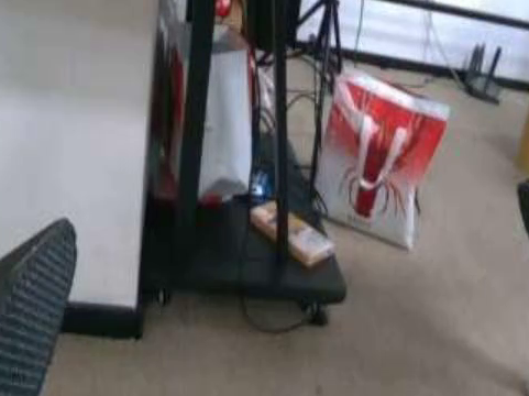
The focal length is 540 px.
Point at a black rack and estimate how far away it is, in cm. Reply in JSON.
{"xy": [199, 249], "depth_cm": 109.5}
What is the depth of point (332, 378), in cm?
99.2
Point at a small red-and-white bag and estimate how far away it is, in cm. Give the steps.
Location: (386, 130)
Endpoints: (322, 143), (426, 171)
Span in pixels = sqrt((426 - 322)^2 + (171 - 143)^2) = 108 px
Physical span ≈ 26.9 cm
Distance from the camera = focal length * physical span / span in pixels = 540 * 26.9 / 108 = 134.5 cm
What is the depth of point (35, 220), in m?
0.886
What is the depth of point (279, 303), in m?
1.144
